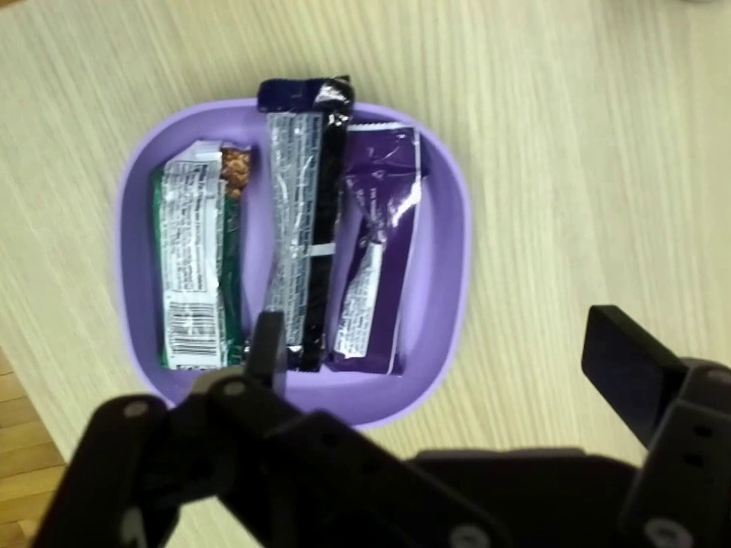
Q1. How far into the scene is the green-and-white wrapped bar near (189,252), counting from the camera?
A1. The green-and-white wrapped bar near (189,252) has a depth from the camera of 283 mm.

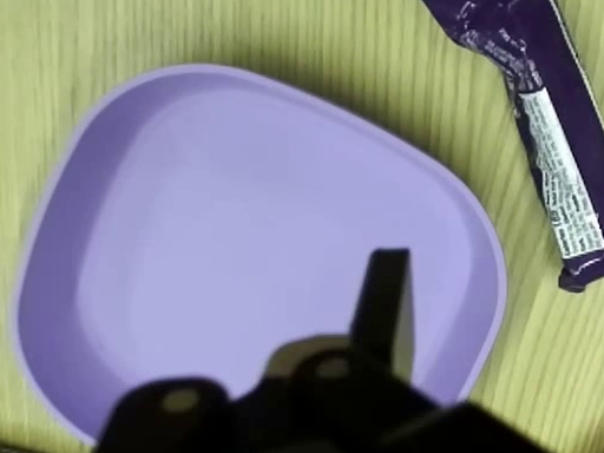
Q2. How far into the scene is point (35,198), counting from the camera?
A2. Point (35,198) has a depth from the camera of 397 mm.

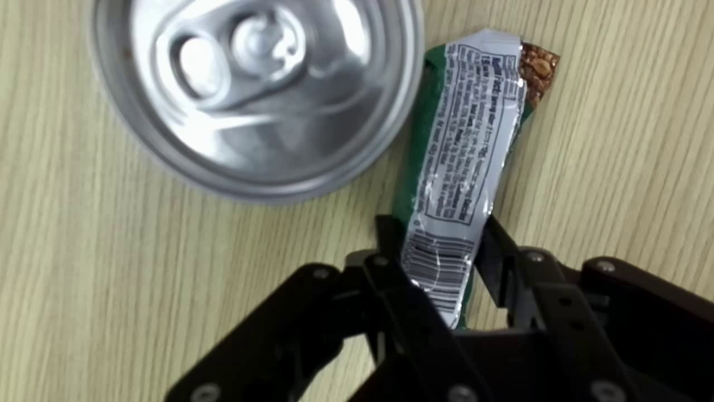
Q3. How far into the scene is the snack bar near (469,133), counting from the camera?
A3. The snack bar near (469,133) has a depth from the camera of 142 mm.

